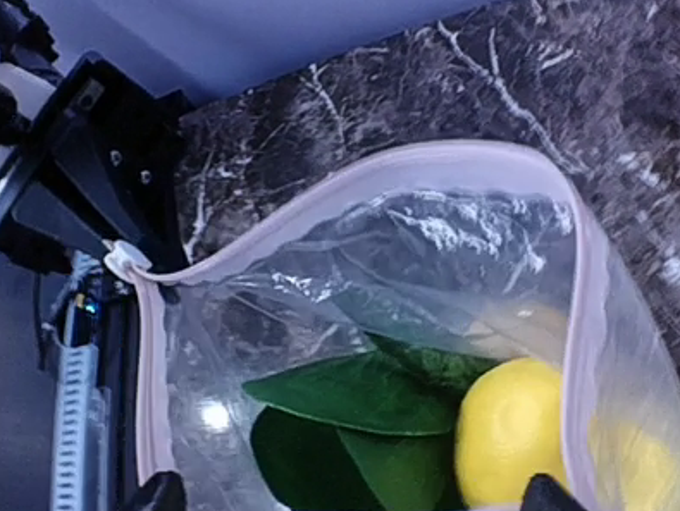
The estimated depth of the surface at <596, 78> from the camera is 0.529 metres.
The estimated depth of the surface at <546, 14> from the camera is 0.597 metres.
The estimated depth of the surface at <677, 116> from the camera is 0.474 metres.
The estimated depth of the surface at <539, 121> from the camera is 0.527 metres.
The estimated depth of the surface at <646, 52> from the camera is 0.522 metres.
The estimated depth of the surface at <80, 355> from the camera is 0.575 metres.
